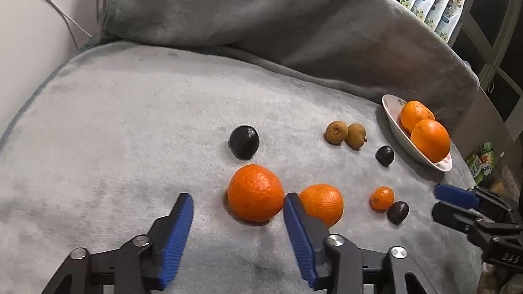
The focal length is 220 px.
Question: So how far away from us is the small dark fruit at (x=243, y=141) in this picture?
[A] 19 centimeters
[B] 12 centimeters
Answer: [A] 19 centimeters

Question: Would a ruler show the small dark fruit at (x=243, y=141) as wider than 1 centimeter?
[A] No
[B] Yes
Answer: [B] Yes

